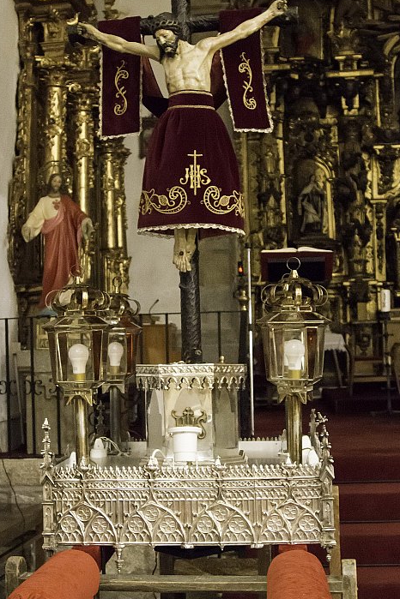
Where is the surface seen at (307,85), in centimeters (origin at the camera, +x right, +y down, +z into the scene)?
(161, -320, 1357)

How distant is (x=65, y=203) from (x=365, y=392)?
204 inches

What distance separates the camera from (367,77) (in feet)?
44.2

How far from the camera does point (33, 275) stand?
8192 millimetres

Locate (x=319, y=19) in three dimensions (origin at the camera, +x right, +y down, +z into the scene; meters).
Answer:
(1.81, -4.24, 13.75)

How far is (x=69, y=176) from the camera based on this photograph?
356 inches

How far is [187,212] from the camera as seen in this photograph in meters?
4.63

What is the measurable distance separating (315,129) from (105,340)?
32.5 feet

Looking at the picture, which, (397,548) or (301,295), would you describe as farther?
(397,548)

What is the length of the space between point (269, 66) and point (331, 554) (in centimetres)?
967

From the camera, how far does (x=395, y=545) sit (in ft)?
18.4

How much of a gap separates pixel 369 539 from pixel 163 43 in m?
3.19

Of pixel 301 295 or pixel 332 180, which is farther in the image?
pixel 332 180

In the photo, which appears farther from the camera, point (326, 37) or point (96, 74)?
point (326, 37)

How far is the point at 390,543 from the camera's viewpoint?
5612 mm

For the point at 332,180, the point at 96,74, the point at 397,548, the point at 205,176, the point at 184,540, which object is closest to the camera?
the point at 184,540

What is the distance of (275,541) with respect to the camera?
388 cm

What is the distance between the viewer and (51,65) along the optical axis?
853 cm

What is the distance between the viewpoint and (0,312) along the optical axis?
7.77 metres

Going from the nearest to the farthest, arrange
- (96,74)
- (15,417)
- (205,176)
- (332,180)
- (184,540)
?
(184,540) < (205,176) < (15,417) < (96,74) < (332,180)

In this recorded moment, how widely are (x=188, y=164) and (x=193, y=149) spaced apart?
0.26 ft

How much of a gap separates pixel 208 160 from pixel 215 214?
280 mm

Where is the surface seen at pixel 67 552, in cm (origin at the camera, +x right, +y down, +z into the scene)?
(-55, 105, 381)
